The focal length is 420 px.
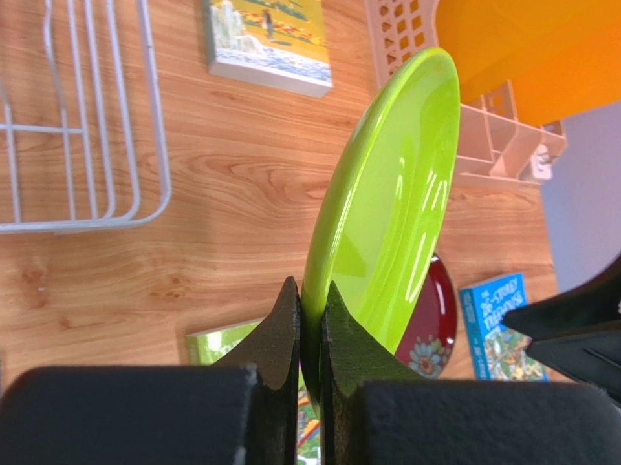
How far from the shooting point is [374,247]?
0.190 m

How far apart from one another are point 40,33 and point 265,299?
0.850 ft

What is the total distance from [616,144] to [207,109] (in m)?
0.683

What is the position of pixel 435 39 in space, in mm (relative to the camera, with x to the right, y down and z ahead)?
(135, -209, 452)

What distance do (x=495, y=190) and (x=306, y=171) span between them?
37.9cm

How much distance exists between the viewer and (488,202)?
63.7 cm

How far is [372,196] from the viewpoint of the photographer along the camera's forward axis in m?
0.177

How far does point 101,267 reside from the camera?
29.1 centimetres

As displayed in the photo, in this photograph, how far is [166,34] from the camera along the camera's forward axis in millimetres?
353

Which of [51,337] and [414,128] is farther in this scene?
[51,337]

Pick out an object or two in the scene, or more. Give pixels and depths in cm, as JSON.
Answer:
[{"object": "green plate", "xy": [390, 185], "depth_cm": 18.7}]

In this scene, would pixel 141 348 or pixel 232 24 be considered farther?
pixel 232 24

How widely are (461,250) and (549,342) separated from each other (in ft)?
0.970

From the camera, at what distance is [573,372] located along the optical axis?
28.1cm

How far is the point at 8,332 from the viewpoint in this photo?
0.253 meters

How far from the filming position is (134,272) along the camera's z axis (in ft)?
0.997

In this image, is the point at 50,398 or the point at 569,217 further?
the point at 569,217

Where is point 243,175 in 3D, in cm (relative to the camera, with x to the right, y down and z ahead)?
(-6.0, -5.0, 37.6)
